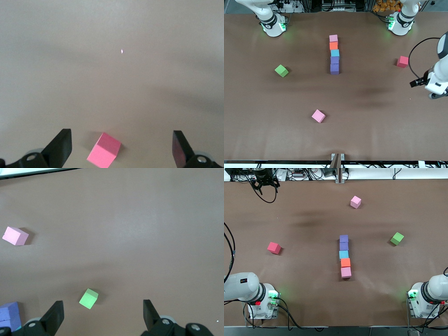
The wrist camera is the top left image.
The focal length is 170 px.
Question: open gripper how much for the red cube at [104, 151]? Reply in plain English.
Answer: About 62 mm, judging by the image.

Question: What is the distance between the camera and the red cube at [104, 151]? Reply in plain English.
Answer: Roughly 443 mm from the viewpoint.

